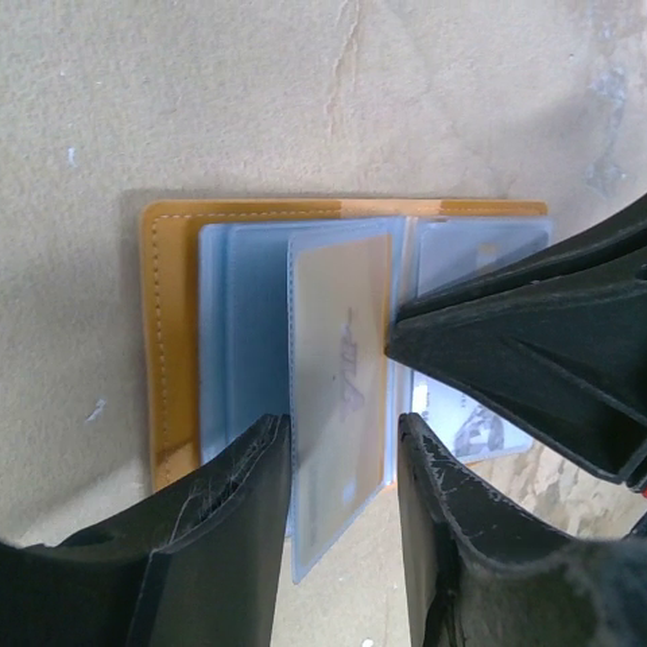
How should the gripper move laterally to line up with the whitish credit card near [475, 429]: to the right or to the left?
Answer: Right.
Compared to the raised sleeve leaf near [340, 339], is the whitish credit card near [475, 429] more to the left or to the right in this photo?
Answer: Right.
Does moving the raised sleeve leaf near [340, 339] to where the whitish credit card near [475, 429] is mean moving it farther from the camera or closer to the camera?
Answer: Farther.
